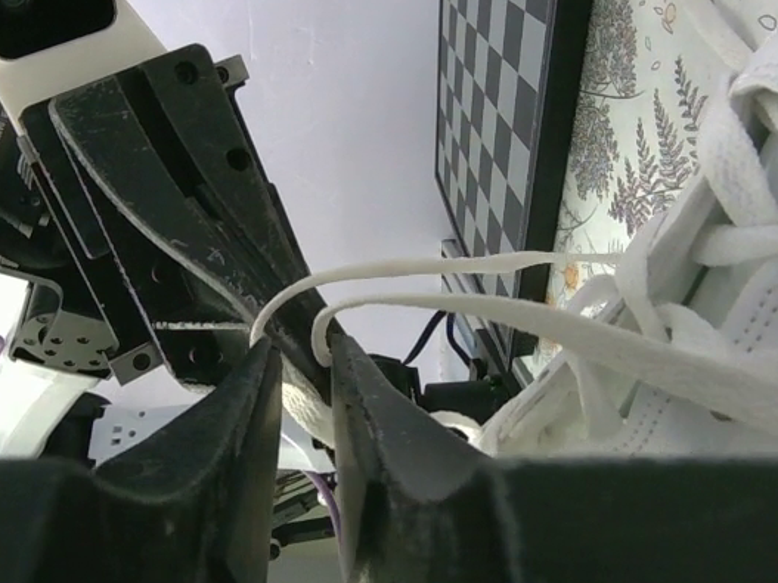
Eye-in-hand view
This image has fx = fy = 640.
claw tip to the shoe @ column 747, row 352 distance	86mm
